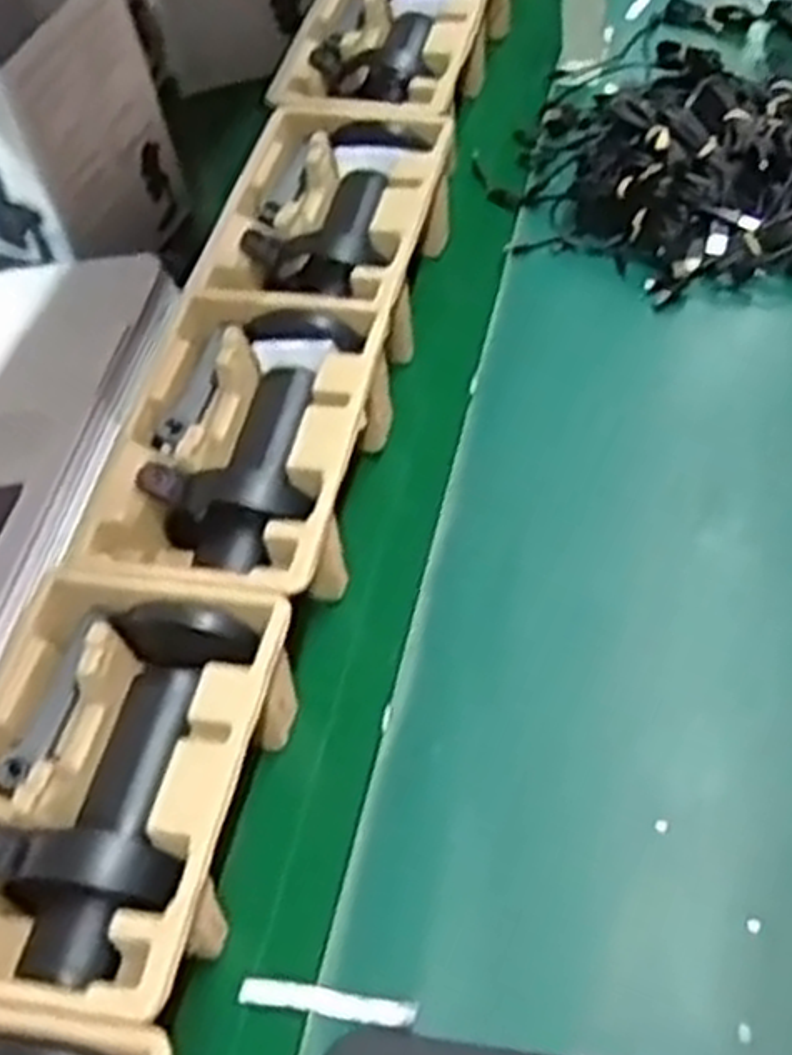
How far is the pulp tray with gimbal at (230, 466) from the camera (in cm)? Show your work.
Endpoints: (70, 560), (385, 318)
Real size ≈ 26.0 cm
Apparent size = √((385 - 70)² + (560 - 318)²) = 397 px
Focal length ≈ 1170 px
Depth = focal length × real size / apparent size = 1170 × 26.0 / 397 = 76.6 cm
